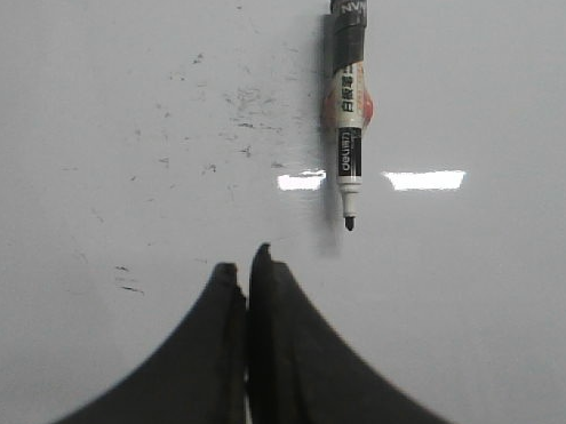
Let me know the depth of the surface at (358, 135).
12.6in
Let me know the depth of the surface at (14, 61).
13.0in
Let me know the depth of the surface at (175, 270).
13.2in
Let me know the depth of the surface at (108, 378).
13.1in
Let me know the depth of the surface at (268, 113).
13.5in
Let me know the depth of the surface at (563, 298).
13.9in
